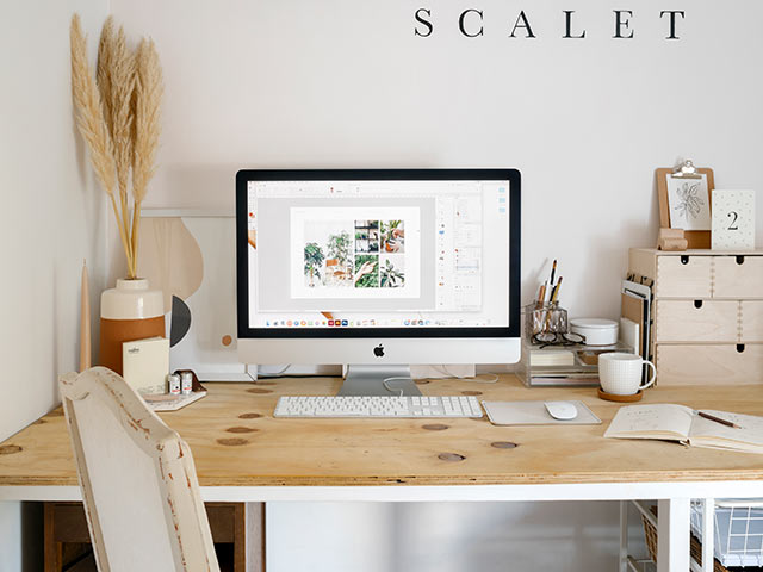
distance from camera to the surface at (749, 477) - 1.97 m
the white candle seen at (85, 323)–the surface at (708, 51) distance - 1.58 m
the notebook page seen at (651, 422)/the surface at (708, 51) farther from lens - The surface at (708, 51)
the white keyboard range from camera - 2.30 m
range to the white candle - 2.37 m
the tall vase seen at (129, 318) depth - 2.41 m
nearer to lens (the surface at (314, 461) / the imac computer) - The surface at (314, 461)
